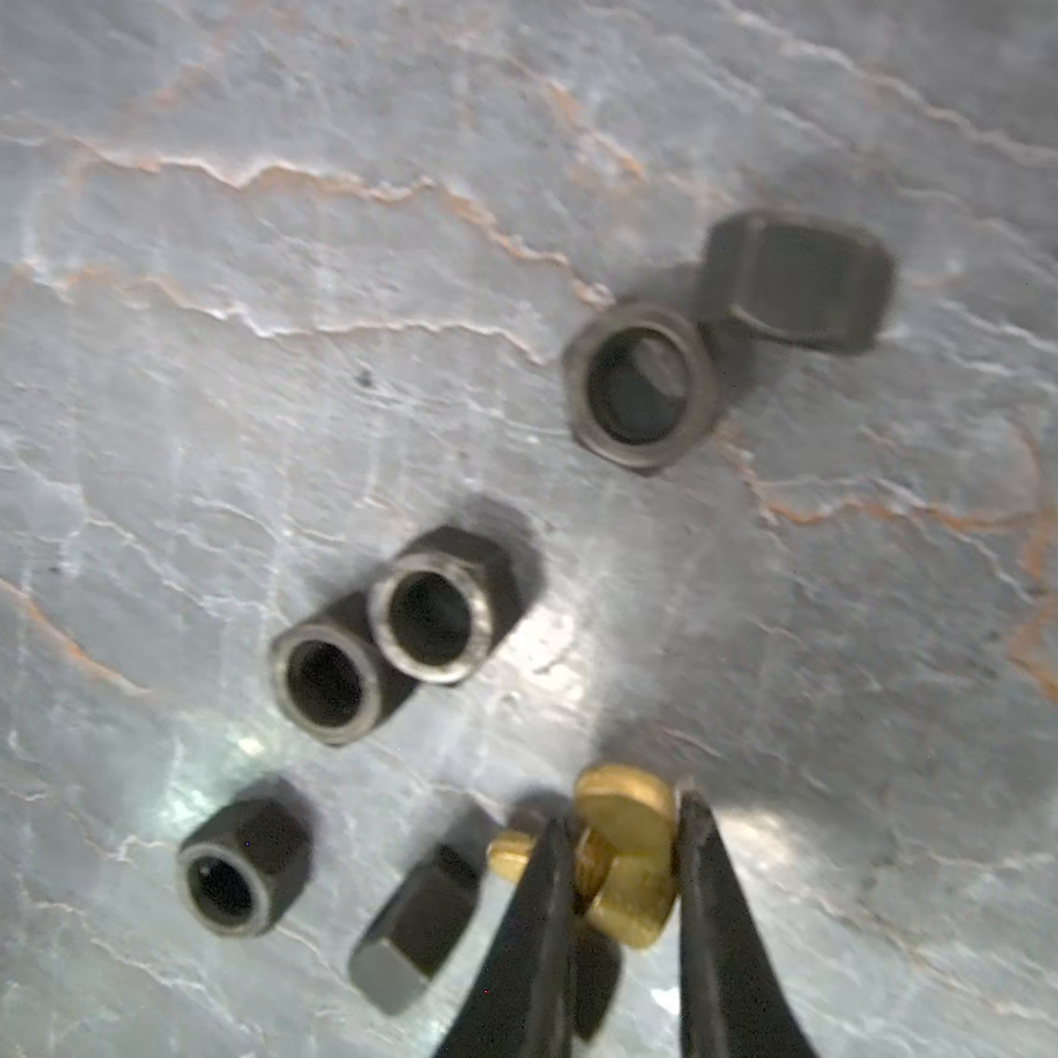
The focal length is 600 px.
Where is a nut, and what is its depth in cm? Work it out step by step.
Location: (246, 850)
Edges: (203, 824), (287, 908)
Size in the image = √((287 − 203)² + (908 − 824)²) = 119 px
Physical size ≈ 2.2 cm
Distance = focal length × physical size ÷ size in the image = 600 × 2.2 ÷ 119 = 11.1 cm
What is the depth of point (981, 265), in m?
0.079
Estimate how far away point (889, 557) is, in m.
0.089
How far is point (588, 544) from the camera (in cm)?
9.7
